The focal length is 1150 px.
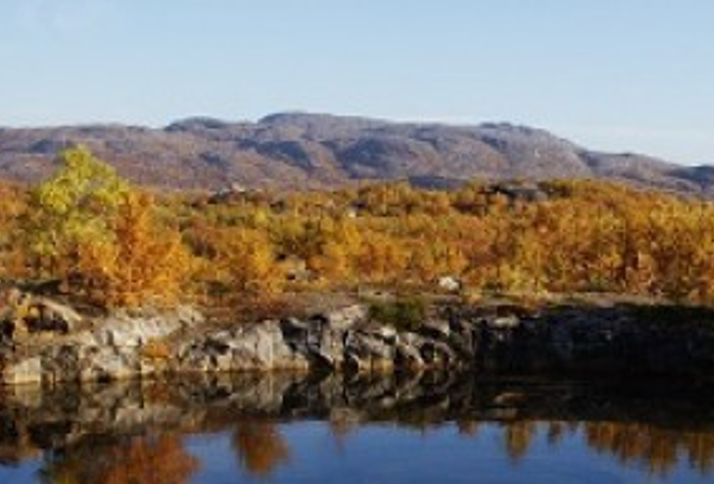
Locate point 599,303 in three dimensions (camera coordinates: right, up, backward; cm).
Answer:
(1177, -300, -5499)

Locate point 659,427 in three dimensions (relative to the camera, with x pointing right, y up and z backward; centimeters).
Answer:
(1055, -649, -3904)

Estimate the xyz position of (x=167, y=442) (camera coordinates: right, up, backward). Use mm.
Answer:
(-5956, -6406, -37326)

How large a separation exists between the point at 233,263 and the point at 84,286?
7870 millimetres

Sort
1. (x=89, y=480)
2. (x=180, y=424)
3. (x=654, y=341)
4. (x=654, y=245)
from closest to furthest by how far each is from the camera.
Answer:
(x=89, y=480) < (x=180, y=424) < (x=654, y=341) < (x=654, y=245)

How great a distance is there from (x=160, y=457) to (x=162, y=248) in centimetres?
1897

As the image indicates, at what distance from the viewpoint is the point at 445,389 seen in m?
47.5

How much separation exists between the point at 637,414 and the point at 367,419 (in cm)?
999

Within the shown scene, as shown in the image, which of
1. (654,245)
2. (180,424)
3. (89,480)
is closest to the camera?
(89,480)

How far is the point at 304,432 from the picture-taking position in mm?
39022

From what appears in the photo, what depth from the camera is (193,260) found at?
59465 millimetres

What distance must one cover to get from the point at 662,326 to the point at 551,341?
5183 millimetres

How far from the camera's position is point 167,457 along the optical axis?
35.1 m

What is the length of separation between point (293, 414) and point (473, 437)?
7.41 metres

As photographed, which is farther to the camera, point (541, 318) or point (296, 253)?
point (296, 253)

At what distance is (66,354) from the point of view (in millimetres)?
48636

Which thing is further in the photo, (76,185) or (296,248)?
(296,248)

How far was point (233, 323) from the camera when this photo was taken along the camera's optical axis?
172ft

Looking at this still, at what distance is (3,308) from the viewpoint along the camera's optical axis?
4867 centimetres

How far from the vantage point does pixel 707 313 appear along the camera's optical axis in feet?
171

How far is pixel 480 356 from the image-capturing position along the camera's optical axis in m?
53.0

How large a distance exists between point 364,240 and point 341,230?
1.77 metres

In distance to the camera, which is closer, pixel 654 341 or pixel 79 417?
pixel 79 417
